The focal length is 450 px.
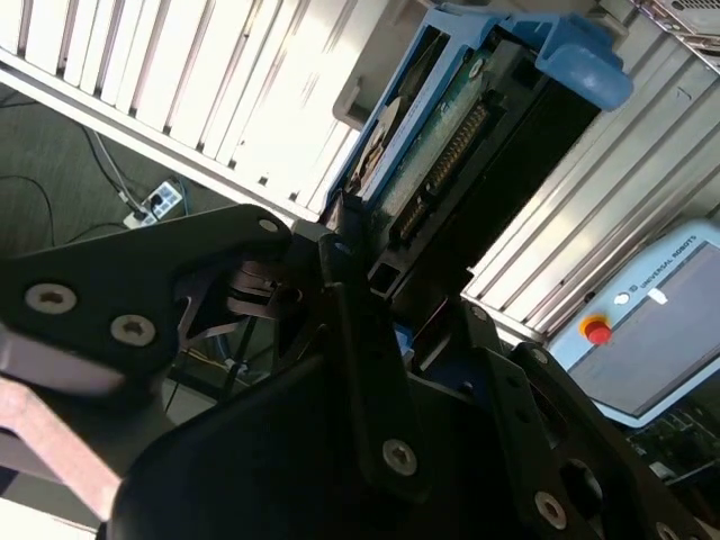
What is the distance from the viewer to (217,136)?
0.51m

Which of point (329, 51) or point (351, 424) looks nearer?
point (351, 424)

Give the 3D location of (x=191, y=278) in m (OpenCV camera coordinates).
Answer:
(-0.033, 0.002, 0.088)

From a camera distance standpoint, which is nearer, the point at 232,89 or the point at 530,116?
the point at 530,116

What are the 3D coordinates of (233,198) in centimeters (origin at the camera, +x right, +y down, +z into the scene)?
(-15.1, -8.4, 54.1)

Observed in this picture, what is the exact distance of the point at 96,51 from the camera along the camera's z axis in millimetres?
462

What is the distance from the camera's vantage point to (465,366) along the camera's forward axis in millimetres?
110

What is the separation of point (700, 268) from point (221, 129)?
0.58m

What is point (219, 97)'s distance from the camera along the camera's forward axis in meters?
0.48

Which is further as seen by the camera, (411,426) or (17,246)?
(17,246)

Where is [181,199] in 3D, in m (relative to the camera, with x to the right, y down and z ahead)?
(-0.570, -0.221, 1.441)

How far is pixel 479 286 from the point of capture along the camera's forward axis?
0.59m

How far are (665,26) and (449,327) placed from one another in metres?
0.46

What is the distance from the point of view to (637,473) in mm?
90

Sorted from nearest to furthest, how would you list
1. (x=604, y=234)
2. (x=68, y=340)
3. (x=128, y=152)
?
(x=68, y=340)
(x=604, y=234)
(x=128, y=152)

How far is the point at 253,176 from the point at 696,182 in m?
0.52

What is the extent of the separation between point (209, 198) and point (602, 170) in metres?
1.21

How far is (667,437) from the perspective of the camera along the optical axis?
1.81 m

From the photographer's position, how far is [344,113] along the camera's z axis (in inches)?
18.09

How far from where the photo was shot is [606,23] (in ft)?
1.31

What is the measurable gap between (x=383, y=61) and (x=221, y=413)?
447 mm

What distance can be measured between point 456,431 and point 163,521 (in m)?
0.05

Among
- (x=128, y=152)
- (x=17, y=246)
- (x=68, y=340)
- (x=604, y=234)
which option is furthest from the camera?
(x=17, y=246)
